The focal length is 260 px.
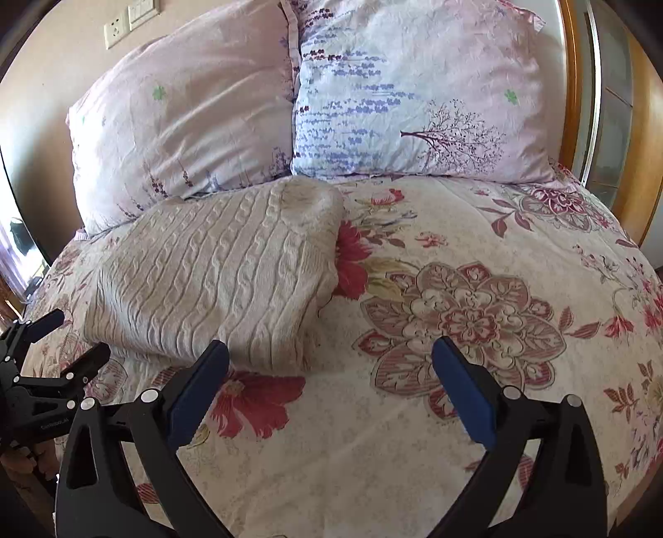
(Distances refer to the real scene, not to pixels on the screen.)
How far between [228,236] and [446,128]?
0.27m

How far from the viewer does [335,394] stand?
0.13m

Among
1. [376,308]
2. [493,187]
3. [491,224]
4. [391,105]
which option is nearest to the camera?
[376,308]

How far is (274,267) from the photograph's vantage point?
5.61 inches

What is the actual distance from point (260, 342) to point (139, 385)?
0.428ft

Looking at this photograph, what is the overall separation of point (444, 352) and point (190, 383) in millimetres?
100

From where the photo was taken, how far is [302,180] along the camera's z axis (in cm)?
25.1

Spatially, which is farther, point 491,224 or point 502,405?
point 491,224

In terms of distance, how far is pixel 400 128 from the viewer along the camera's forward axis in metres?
0.27

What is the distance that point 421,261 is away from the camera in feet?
0.65

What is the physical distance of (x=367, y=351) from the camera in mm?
148

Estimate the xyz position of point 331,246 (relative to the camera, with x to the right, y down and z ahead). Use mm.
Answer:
(0, -14, 159)

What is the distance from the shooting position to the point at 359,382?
0.437ft

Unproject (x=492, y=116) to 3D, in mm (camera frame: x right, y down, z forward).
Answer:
(201, -191, 228)

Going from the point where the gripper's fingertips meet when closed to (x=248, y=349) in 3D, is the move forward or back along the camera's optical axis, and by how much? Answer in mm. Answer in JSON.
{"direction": "back", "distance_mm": 20}

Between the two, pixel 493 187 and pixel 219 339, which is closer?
pixel 219 339

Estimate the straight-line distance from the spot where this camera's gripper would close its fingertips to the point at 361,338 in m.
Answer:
0.03

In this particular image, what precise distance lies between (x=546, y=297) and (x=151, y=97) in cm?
51.3

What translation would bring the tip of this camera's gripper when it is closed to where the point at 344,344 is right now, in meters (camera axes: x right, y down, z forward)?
(0.007, 0.011, 0.024)

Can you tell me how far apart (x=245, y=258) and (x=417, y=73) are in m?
0.29

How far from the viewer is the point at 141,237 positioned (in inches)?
7.89

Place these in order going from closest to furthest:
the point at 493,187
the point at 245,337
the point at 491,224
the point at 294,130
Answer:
the point at 245,337
the point at 491,224
the point at 493,187
the point at 294,130

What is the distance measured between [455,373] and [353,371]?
6.7cm

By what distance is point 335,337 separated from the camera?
0.522 feet

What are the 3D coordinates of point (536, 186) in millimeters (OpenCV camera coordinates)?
(304, -123, 273)

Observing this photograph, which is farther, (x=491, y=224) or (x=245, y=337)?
(x=491, y=224)

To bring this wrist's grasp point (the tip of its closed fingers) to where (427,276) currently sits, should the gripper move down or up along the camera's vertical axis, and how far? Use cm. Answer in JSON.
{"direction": "up", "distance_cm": 3.1}
